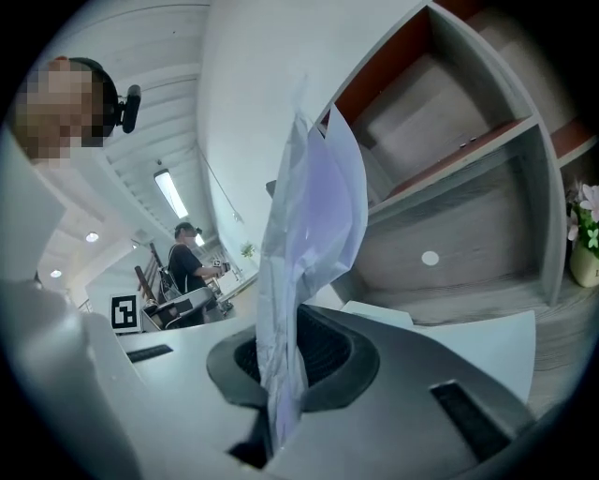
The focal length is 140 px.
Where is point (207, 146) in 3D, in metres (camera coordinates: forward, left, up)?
(1.198, 0.986, 0.963)

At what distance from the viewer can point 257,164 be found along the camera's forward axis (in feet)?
2.355

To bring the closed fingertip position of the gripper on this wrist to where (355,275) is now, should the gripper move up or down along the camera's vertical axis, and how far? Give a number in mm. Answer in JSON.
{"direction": "down", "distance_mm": 107}

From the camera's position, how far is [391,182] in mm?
311

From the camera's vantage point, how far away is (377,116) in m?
0.249

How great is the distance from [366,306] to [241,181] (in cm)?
108.3

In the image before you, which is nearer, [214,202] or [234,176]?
[234,176]

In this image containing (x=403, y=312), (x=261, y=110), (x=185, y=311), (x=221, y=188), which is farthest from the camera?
(x=221, y=188)

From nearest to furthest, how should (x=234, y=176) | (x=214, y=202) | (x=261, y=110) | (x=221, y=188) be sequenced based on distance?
(x=261, y=110), (x=234, y=176), (x=221, y=188), (x=214, y=202)

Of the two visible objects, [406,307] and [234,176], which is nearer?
[406,307]

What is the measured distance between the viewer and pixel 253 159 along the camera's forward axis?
0.727 m

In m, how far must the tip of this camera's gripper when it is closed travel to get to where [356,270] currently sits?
0.521

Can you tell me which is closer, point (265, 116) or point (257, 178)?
point (265, 116)

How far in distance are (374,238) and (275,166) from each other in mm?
530

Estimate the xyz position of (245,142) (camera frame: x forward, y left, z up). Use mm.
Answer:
(691, 310, 543)

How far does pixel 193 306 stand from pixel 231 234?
87.81 inches

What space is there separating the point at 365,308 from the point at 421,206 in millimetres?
341

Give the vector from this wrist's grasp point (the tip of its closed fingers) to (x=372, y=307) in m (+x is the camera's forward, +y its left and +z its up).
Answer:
(0.282, -0.235, -0.168)

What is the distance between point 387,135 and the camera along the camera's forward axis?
261mm

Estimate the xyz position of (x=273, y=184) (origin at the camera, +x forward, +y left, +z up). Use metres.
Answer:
(0.525, 0.102, 0.206)

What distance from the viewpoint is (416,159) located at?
0.801 ft

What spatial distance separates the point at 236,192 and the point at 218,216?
1493 mm

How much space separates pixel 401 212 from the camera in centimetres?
32.6

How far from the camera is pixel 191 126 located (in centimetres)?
114.7

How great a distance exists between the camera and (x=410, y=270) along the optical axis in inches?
14.97

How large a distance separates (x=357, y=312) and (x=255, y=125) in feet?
2.932

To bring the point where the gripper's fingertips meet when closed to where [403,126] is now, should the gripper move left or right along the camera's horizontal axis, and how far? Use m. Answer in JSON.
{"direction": "right", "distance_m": 0.236}
